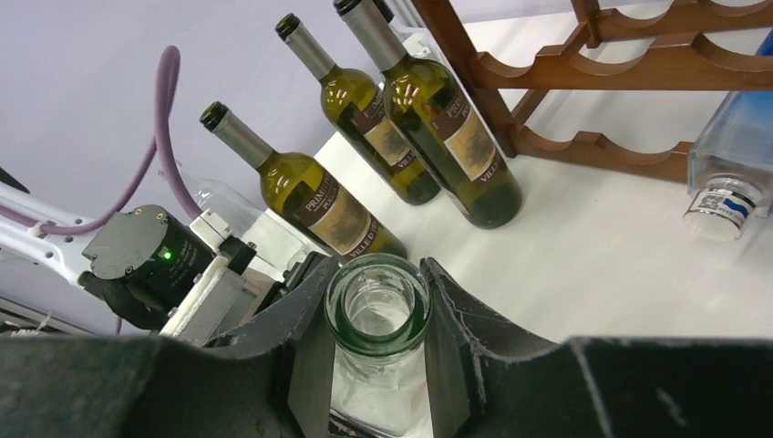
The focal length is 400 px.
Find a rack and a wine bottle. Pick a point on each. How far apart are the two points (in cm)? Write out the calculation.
Rack: at (683, 63), depth ≈ 26.8 cm
Wine bottle: at (304, 195), depth ≈ 40.8 cm
Gap in the image plane ≈ 29.9 cm
Depth gap = 40.8 - 26.8 = 14.0 cm
Straight-line distance = sqrt(gap in the image plane^2 + depth gap^2) = sqrt(29.9^2 + 14.0^2) = 33.0 cm
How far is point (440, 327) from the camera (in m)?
0.097
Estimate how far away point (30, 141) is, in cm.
68.8
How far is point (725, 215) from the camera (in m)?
0.257
